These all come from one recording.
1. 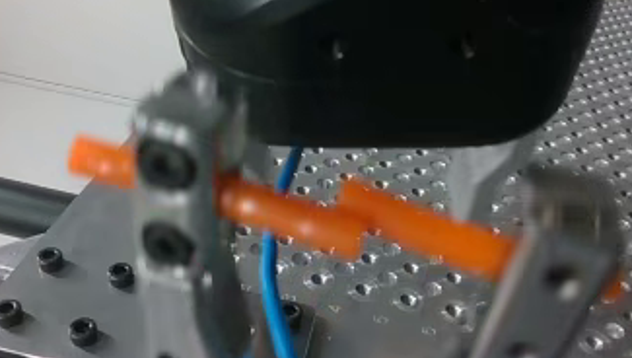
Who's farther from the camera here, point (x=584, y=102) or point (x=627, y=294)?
Point (x=584, y=102).

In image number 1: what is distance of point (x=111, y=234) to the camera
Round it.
27cm.

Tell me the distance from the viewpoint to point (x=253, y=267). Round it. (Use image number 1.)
26cm.

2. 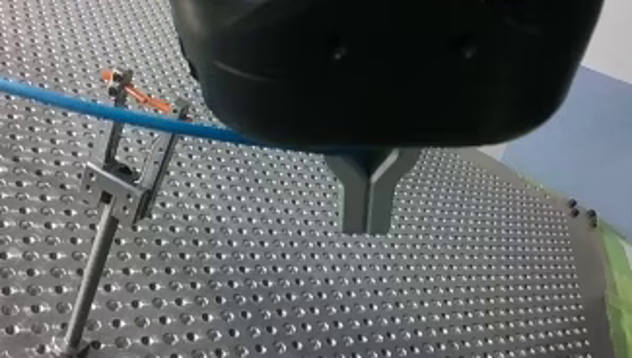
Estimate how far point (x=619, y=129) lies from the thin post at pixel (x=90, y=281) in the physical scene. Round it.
107cm.

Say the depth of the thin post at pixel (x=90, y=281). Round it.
30cm.

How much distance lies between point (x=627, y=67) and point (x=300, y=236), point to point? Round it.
103cm.

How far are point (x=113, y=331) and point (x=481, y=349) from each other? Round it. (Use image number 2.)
29cm.

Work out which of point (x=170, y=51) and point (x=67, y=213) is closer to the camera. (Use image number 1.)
Point (x=67, y=213).

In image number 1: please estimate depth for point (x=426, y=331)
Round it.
25cm.

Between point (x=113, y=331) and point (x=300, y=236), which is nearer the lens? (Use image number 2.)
Point (x=113, y=331).

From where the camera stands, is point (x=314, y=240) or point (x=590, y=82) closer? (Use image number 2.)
Point (x=314, y=240).

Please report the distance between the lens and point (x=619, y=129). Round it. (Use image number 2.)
111cm.

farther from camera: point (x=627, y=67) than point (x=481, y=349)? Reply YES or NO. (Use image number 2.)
YES.

